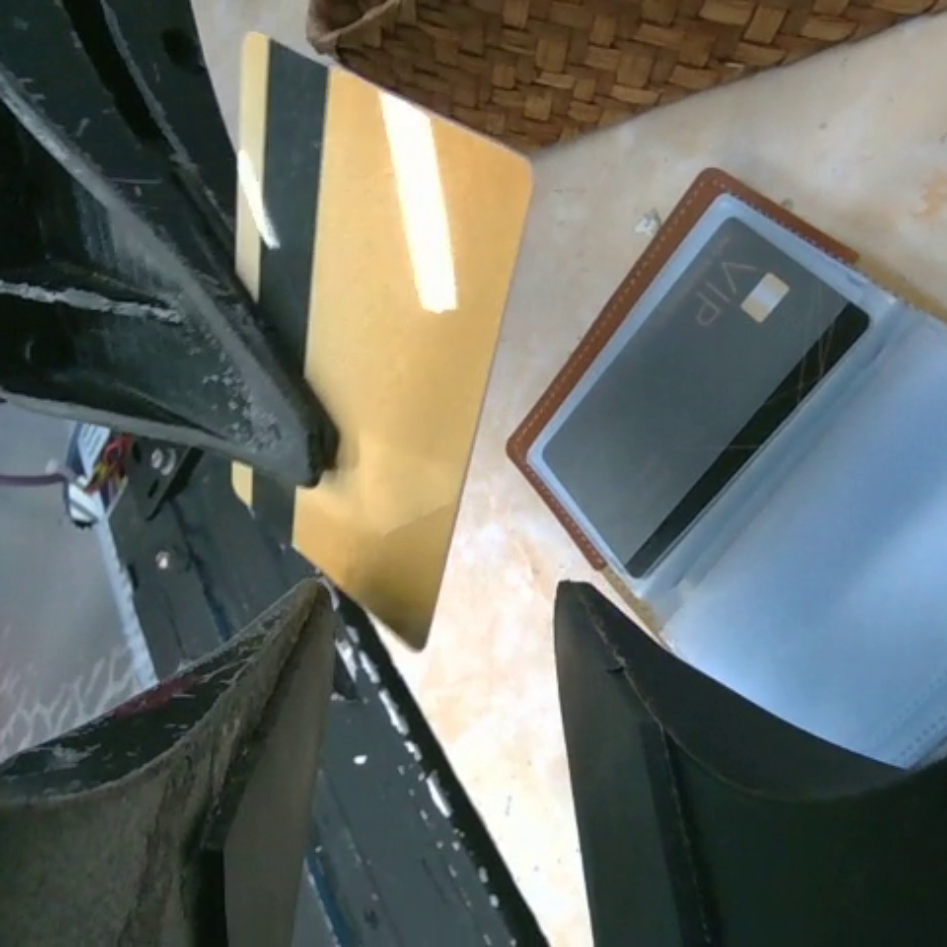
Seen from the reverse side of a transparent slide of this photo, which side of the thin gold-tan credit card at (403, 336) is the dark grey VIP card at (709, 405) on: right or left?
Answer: left
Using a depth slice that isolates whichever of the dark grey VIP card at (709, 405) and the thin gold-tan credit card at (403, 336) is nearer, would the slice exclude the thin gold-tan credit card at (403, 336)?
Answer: no
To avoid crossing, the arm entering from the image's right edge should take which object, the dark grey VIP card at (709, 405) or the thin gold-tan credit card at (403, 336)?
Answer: the dark grey VIP card
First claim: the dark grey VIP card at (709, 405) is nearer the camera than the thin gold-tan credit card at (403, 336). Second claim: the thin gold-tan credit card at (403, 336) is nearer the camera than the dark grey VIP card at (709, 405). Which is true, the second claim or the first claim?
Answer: the second claim
